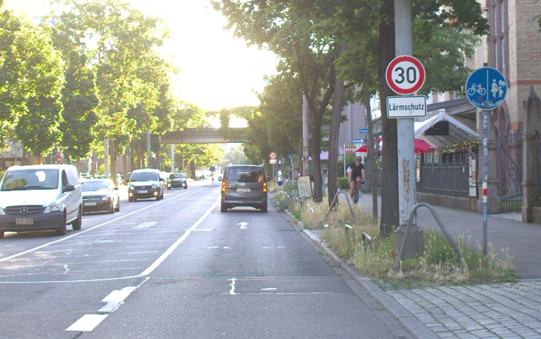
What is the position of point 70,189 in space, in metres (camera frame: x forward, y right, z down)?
(33.44, -5.32, 0.54)

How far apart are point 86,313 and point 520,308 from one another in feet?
15.1

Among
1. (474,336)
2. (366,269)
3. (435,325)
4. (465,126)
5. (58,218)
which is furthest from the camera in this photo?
(465,126)

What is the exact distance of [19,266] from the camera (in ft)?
68.0

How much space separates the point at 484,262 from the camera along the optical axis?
18090 millimetres

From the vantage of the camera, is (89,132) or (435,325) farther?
(89,132)

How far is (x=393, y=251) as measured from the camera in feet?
64.7

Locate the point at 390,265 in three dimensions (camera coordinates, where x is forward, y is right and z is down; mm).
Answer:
(18106, 1724, 1361)

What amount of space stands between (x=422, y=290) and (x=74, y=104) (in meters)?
44.3

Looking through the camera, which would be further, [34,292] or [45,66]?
[45,66]

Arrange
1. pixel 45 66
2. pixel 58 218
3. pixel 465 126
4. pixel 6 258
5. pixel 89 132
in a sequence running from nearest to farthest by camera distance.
pixel 6 258 < pixel 58 218 < pixel 45 66 < pixel 465 126 < pixel 89 132

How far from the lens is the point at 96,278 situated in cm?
1801

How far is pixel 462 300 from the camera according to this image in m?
13.9

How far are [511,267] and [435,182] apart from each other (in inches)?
1171

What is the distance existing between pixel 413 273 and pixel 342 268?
2.34m

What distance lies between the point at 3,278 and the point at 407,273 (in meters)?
5.76

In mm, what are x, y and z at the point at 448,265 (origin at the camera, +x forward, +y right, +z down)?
(16979, 2396, 1277)

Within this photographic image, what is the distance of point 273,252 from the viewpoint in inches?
932

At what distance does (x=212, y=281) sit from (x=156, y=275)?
1.59 m

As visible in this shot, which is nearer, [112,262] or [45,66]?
[112,262]

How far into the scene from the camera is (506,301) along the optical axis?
13.8 meters

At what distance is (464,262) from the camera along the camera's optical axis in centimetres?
1821

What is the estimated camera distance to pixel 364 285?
16.9m
